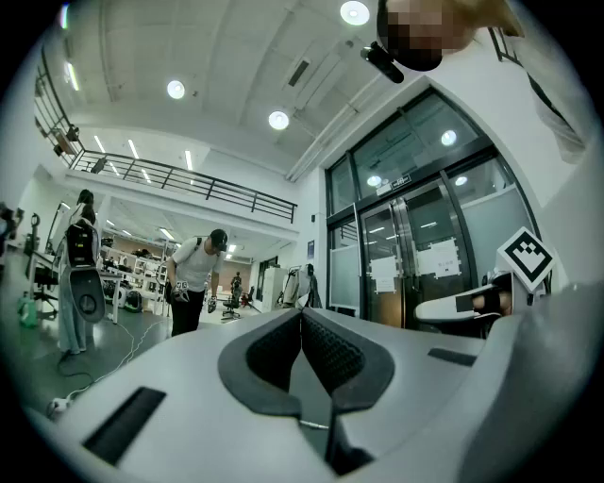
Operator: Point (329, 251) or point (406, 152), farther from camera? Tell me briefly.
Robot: Point (329, 251), I'd say.
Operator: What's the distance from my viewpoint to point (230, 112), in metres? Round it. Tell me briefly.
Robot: Looks like 3.3 m.
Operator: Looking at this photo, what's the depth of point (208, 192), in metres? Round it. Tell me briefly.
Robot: About 3.4 m from the camera.
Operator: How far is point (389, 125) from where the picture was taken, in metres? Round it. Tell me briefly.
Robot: About 2.5 m from the camera.
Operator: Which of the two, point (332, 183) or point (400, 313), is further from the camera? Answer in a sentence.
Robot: Point (332, 183) is farther.
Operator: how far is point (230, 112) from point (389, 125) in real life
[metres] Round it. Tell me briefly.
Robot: Around 4.5 m, point to point.
